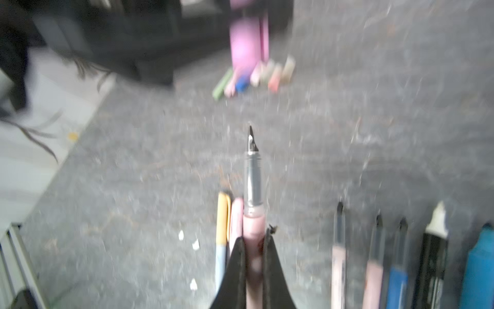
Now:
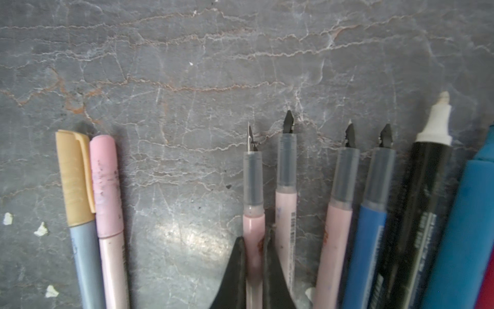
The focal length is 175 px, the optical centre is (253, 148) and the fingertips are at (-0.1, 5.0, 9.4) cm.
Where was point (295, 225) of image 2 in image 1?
[344, 272]
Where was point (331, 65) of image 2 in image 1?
[366, 177]
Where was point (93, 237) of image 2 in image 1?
[225, 254]
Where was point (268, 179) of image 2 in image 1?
[328, 240]
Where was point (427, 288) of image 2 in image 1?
out of view
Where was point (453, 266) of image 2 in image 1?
out of view
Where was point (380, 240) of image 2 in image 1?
[403, 292]
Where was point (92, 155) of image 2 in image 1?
[233, 209]
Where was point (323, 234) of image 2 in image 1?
[364, 282]
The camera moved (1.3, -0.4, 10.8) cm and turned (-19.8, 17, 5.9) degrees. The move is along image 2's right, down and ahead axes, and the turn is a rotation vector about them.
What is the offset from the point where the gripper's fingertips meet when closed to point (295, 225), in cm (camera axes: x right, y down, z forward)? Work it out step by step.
In image 1: (344, 272)
Lens distortion: small, but non-square pixels can throw off triangulation
Depth by eye ~ 9.7 cm
Right of the camera ~ 2.3 cm
Down from the camera ~ 4.0 cm
Offset = (right, down, depth) - fingertips = (2.3, 4.0, 9.7) - (-0.1, 5.0, 9.4) = (2.4, -1.0, 0.3) cm
Is that point where the fingertips would close? maybe
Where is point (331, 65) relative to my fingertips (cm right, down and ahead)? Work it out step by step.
In image 1: (366, 177)
Lens distortion: small, but non-square pixels can throw off triangulation
Depth by eye ~ 10.4 cm
Right of the camera ~ 4.6 cm
Down from the camera ~ -4.6 cm
Offset = (right, down, depth) - fingertips = (4.6, -4.6, 10.4) - (-0.1, 5.0, 9.4) = (4.7, -9.6, 1.0) cm
Is that point where the fingertips would close? no
